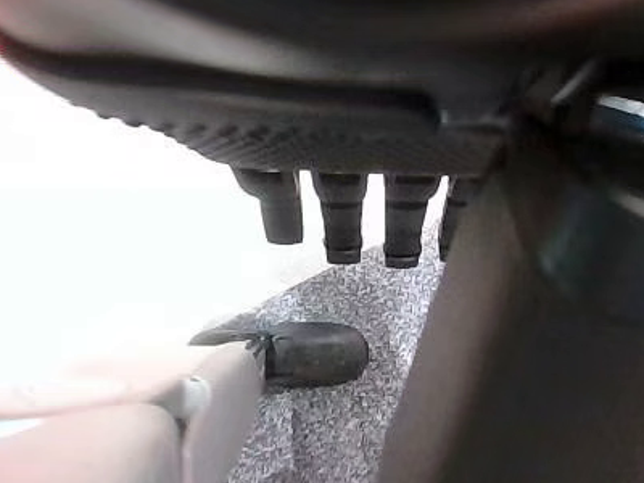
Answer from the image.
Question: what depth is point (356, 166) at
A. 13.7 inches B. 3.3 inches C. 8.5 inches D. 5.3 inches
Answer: B

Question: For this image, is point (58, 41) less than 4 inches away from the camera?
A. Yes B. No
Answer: A

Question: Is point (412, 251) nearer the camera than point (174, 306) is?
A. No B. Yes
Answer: B

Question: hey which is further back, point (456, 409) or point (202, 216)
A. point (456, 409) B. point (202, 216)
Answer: B

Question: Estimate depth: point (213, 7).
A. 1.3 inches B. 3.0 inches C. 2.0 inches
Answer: C

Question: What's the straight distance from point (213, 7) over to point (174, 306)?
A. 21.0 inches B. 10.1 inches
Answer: A

